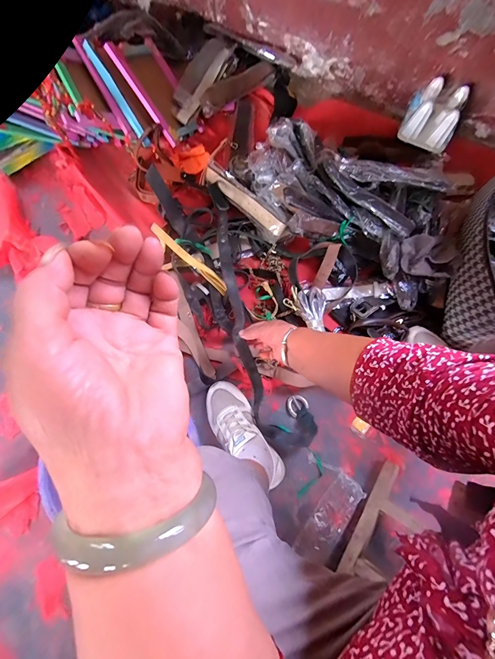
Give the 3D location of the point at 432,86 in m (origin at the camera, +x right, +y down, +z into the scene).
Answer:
(0.438, -0.578, 0.733)

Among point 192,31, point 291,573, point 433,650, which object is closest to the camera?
point 433,650

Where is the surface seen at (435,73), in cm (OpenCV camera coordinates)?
(45.6, -62.3, 75.2)

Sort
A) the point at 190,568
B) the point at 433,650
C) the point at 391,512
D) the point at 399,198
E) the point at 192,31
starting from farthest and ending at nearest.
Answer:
the point at 192,31 > the point at 399,198 > the point at 391,512 > the point at 433,650 > the point at 190,568

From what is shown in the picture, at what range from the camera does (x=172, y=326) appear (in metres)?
0.19

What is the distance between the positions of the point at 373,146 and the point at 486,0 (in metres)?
0.29

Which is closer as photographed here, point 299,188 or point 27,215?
point 299,188

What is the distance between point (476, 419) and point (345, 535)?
0.54 metres

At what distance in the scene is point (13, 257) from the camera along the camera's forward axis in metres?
0.74

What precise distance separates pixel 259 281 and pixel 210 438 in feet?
1.24

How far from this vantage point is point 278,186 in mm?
668

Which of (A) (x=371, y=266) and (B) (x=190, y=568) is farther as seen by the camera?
(A) (x=371, y=266)

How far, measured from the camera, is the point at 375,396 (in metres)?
0.34

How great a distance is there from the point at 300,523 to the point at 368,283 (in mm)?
560

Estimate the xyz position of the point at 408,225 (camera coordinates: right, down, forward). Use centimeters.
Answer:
(35.4, -23.1, 68.3)

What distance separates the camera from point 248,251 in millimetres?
766

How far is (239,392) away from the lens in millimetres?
679

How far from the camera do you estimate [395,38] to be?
0.73 metres

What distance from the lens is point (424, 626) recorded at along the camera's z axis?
7.42 inches

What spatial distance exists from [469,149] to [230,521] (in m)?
1.05

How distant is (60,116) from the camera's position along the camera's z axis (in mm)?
675

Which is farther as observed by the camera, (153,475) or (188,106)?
(188,106)

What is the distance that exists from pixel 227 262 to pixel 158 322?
50.7 cm
